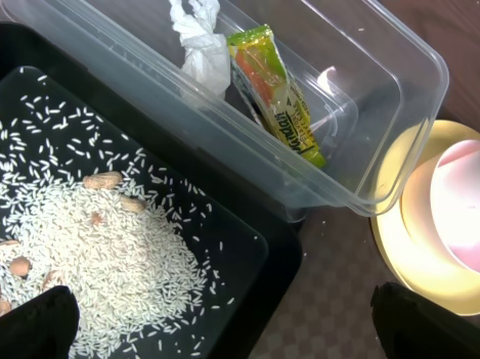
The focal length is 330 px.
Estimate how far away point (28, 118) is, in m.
0.244
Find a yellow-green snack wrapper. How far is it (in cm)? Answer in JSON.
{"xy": [268, 88], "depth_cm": 27.8}
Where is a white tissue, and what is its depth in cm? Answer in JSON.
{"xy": [205, 66], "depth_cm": 25.2}
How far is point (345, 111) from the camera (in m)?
0.315
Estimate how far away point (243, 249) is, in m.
0.274
